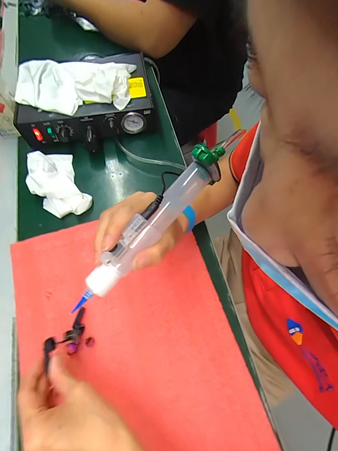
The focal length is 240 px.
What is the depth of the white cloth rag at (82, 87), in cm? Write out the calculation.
Edge pixels: (16, 86), (129, 90)
Real span ≈ 19.8 cm
Apparent span = sqrt((129 - 16)^2 + (90 - 86)^2) = 113 px
Distance from the camera = focal length * real span / apparent span = 240 * 19.8 / 113 = 42.1 cm
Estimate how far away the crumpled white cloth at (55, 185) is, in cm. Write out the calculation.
Edge pixels: (59, 154), (59, 218)
Real span ≈ 10.6 cm
Apparent span = 218 - 154 = 64 px
Distance from the camera = focal length * real span / apparent span = 240 * 10.6 / 64 = 39.8 cm
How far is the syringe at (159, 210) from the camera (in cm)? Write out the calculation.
Edge pixels: (232, 134), (80, 307)
Real span ≈ 21.2 cm
Apparent span = sqrt((232 - 80)^2 + (307 - 134)^2) = 230 px
Distance from the camera = focal length * real span / apparent span = 240 * 21.2 / 230 = 22.1 cm
